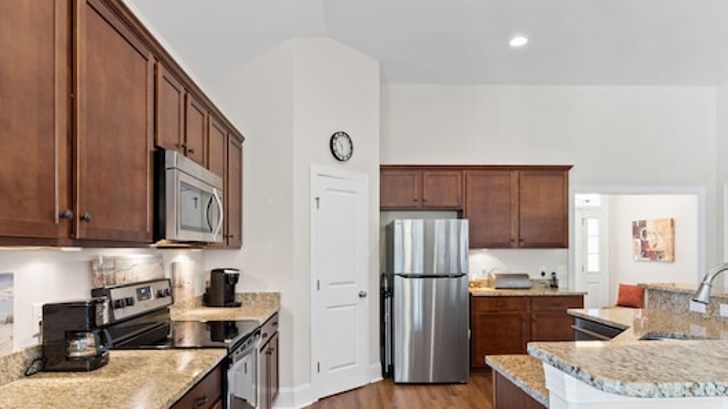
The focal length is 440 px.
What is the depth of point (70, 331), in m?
1.694
